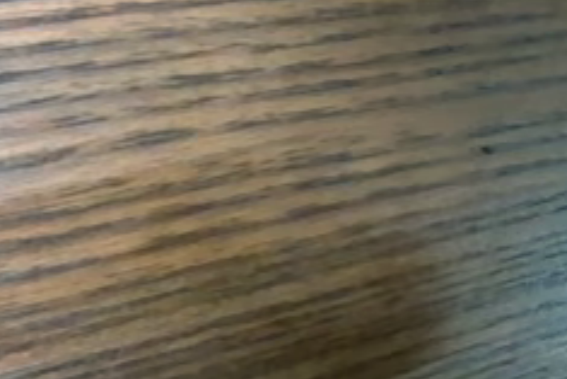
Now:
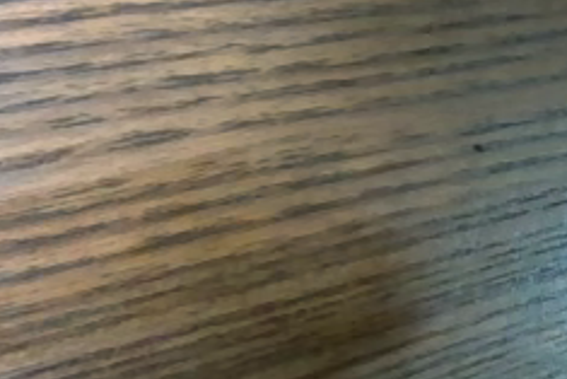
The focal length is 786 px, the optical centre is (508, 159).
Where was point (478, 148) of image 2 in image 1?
[486, 150]
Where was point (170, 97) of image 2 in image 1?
[173, 97]
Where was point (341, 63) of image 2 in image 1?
[346, 63]
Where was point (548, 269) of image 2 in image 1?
[559, 273]
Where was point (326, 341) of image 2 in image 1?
[333, 344]
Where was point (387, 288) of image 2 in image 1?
[395, 291]
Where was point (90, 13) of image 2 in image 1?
[94, 12]
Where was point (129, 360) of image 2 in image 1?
[133, 362]
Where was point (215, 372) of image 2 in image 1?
[220, 375]
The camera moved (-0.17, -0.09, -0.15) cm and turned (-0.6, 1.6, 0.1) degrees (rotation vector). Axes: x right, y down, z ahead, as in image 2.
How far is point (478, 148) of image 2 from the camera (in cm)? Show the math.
Match in image 1: (486, 150)
Lens distortion: small
With the camera's turn undone = (486, 150) rotated by (0.6, -1.6, -0.1) degrees = (464, 142)
Disparity in x = 464 − 478 = -14 px
Pixels from centre = 464 − 508 = -44 px
Depth = (focal length × move right − pixels from centre × move ahead) / disparity = (786 × (-0.17) − (-44) × (-0.15)) / (-14) = (-133.62 − 6.6) / (-14) = -140.22 / (-14) = 10.0 cm
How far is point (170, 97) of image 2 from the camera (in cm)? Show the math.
Match in image 1: (173, 97)
Lens distortion: small
With the camera's turn undone = (173, 97) rotated by (0.6, -1.6, -0.1) degrees = (146, 88)
Disparity in x = 146 − 170 = -24 px
Pixels from centre = 146 − 508 = -362 px
Depth = (focal length × move right − pixels from centre × move ahead) / disparity = (786 × (-0.17) − (-362) × (-0.15)) / (-24) = (-133.62 − 54.3) / (-24) = -187.92 / (-24) = 7.8 cm
